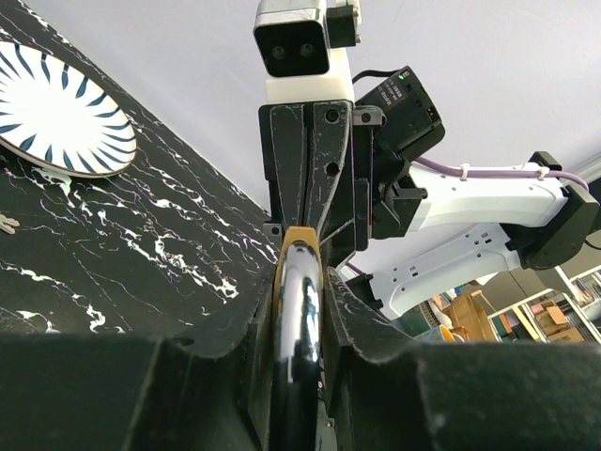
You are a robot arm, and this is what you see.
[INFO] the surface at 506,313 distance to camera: 408 centimetres
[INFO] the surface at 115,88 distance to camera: 59 centimetres
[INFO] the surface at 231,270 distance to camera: 57 centimetres
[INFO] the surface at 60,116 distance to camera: 46 centimetres
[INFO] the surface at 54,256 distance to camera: 36 centimetres
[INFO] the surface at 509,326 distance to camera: 399 centimetres
